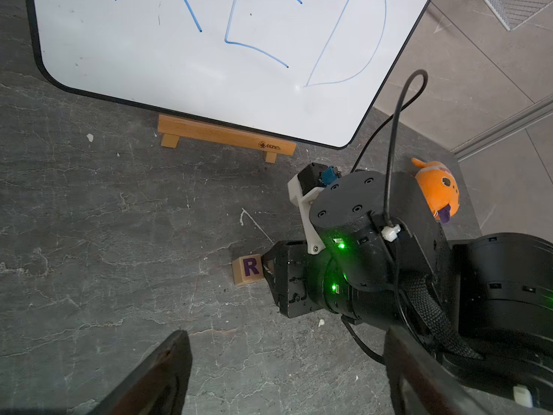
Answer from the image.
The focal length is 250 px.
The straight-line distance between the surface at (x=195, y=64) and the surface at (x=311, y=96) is one hundred sixty millimetres.
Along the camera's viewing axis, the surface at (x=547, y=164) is six hundred fifty-five millimetres out.
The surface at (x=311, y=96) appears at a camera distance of three hundred sixty millimetres.
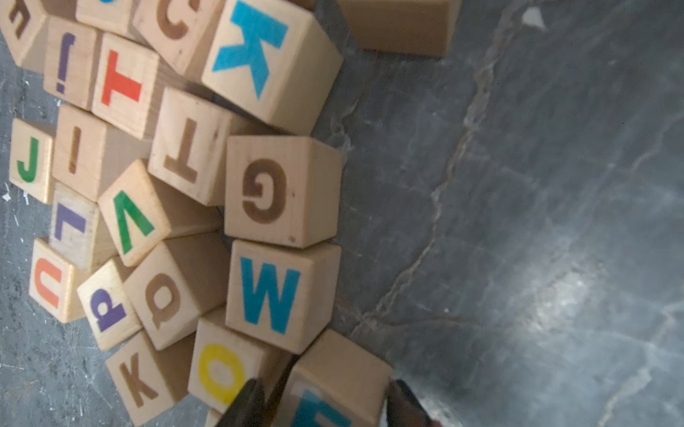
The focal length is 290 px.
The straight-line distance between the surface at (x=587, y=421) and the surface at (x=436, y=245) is sixty-six millimetres.
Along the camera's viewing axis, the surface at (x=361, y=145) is one hundred five millimetres out.
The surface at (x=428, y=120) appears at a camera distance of ninety-seven millimetres.
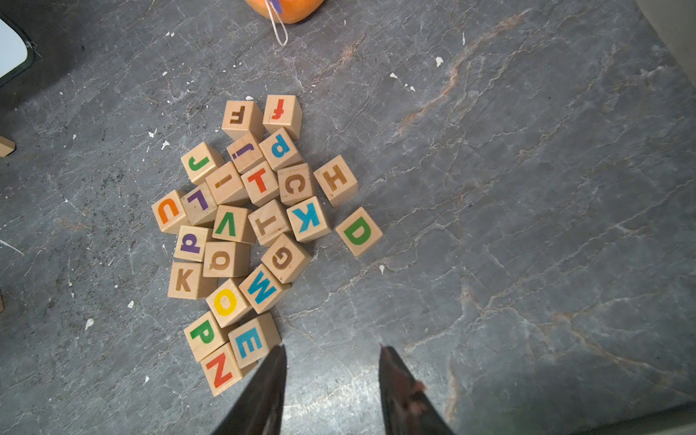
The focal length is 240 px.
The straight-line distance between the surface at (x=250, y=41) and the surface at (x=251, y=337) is three hundred four millimetres.
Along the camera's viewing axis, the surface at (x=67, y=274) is two hundred seventy-four millimetres out.
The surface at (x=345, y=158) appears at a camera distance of two hundred forty-nine millimetres.
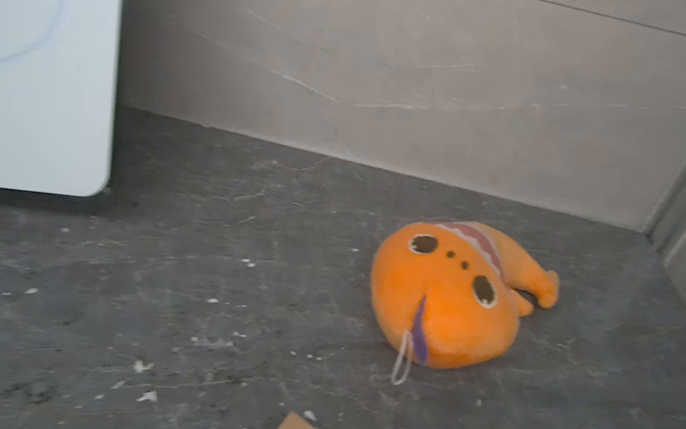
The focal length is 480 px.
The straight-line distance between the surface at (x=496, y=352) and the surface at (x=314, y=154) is three hundred forty-one millimetres.
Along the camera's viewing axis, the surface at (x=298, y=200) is five hundred thirty-nine millimetres out.
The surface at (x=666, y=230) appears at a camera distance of six hundred twelve millimetres.
